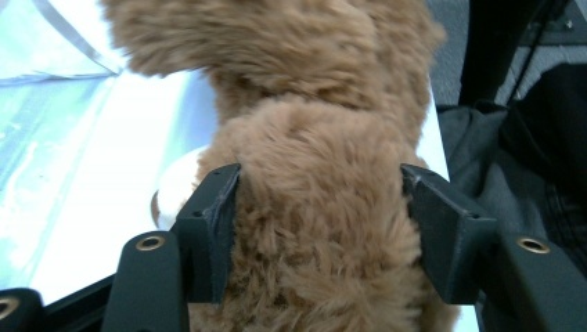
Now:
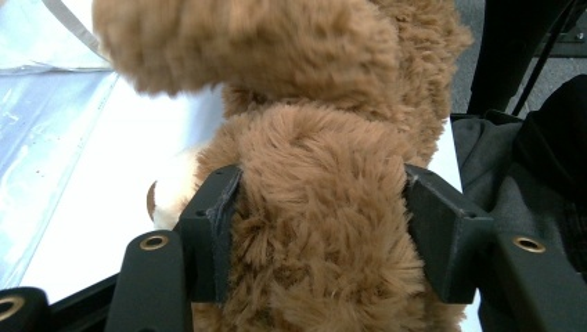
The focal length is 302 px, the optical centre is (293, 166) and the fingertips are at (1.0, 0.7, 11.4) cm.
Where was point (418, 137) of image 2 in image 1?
[403, 123]
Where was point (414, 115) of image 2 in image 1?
[397, 105]
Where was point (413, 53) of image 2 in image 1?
[391, 46]
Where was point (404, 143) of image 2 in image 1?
[392, 129]
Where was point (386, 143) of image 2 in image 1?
[375, 130]
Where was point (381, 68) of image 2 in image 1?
[362, 52]
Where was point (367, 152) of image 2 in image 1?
[358, 140]
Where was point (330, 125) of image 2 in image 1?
[322, 117]
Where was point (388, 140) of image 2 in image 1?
[376, 128]
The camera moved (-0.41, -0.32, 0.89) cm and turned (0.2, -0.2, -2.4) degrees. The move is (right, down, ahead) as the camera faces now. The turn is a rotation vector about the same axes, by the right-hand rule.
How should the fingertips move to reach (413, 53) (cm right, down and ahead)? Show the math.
Same point in image 1: (391, 46)
Lens distortion: small
With the camera's turn undone = (391, 46) rotated by (-0.2, 0.2, 2.4) degrees = (397, 51)
Parallax in x = 397 - 413 = -16 px
Pixels from centre = 397 - 293 = 104 px
Depth = (focal length * move right - pixels from centre * move ahead) / parallax = (302 * (-0.41) - 104 * 0.89) / (-16) = (-123.82 - 92.56) / (-16) = -216.38 / (-16) = 13.5 cm
Right of the camera = (x - centre x) * depth / focal length = (413 - 293) * 13.5 / 302 = 5.4 cm
Down from the camera = (y - centre y) * depth / focal length = (53 - 166) * 13.5 / 302 = -5.1 cm
Offset = (right, down, depth) - fingertips = (5.4, -5.1, 13.5) - (1.0, 0.7, 11.4) = (4.4, -5.8, 2.1) cm
Between the fingers? no
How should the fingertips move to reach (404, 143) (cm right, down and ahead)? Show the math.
Same point in image 1: (392, 129)
Lens distortion: small
With the camera's turn undone = (392, 129) rotated by (-0.2, 0.2, 2.4) degrees = (395, 134)
Parallax in x = 395 - 404 = -9 px, too small to triangulate
Depth ≈ 11.6 cm
Right of the camera = (x - centre x) * depth / focal length = (404 - 293) * 11.6 / 302 = 4.3 cm
Down from the camera = (y - centre y) * depth / focal length = (143 - 166) * 11.6 / 302 = -0.9 cm
Offset = (right, down, depth) - fingertips = (4.3, -0.9, 11.6) - (1.0, 0.7, 11.4) = (3.3, -1.6, 0.2) cm
Between the fingers? maybe
